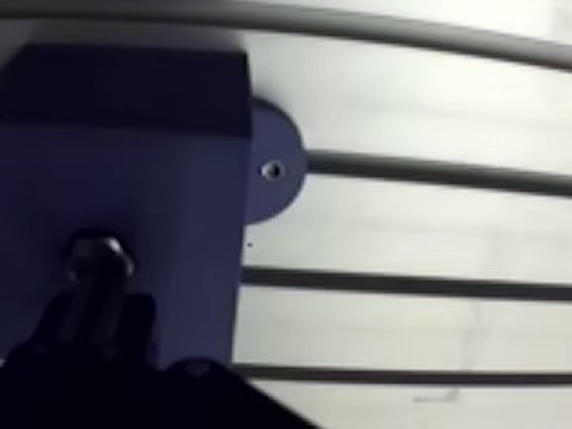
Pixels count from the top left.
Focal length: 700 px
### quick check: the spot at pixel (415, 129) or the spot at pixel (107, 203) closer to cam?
the spot at pixel (107, 203)

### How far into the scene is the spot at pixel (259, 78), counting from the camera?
8.9 inches

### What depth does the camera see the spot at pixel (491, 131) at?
9.5 inches

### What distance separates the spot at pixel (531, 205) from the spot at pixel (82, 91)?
6.8 inches

